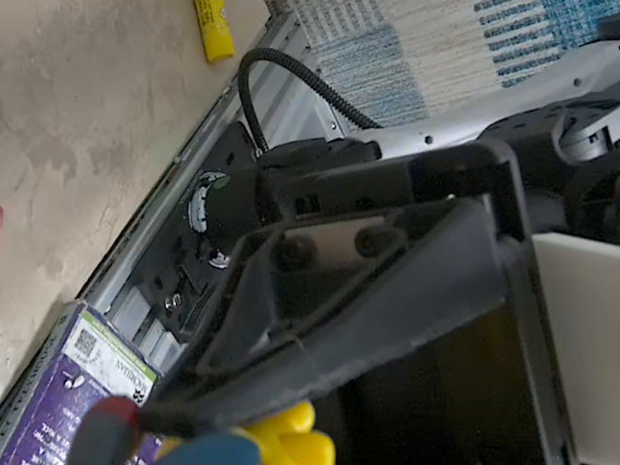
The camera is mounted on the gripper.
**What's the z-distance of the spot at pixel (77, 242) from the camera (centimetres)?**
It's roughly 40.1 cm from the lens.

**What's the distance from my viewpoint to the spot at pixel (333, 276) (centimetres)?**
I'd say 15.4 cm.

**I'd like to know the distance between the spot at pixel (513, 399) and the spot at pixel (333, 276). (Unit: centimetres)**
I get 4.6 cm.

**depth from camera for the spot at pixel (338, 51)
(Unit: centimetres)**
75.1 cm or so.

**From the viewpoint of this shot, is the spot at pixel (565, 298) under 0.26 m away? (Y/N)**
Y

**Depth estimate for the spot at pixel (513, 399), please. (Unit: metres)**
The camera is 0.155 m from the spot at pixel (513, 399).

